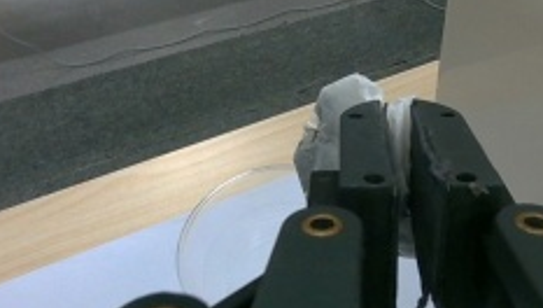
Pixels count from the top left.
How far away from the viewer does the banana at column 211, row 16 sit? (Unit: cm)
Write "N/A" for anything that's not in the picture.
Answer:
N/A
Depth of pixel column 371, row 278 from the viewer? (Unit: cm)
Answer:
8.3
Point to the dish. Write "N/A" for anything that's not in the picture.
Answer:
column 234, row 225
How much distance separates the camera from pixel column 31, row 281? (Unit: cm)
Answer:
30.5
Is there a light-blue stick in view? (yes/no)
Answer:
no
